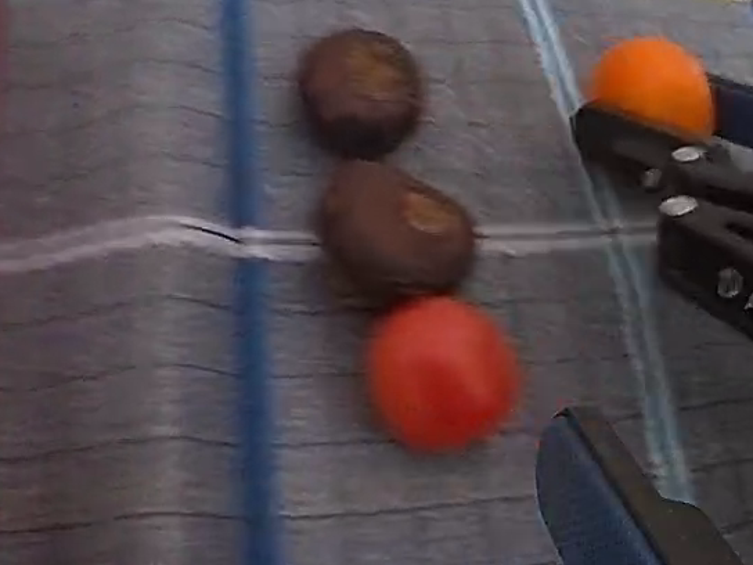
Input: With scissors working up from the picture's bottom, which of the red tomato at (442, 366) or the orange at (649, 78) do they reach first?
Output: The red tomato.
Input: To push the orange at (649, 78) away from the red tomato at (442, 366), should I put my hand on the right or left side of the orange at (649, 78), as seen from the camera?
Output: Left.
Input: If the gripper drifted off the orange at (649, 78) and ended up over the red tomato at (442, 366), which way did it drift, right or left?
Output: Left.
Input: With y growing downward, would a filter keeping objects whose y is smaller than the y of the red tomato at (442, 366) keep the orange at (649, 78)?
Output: Yes.
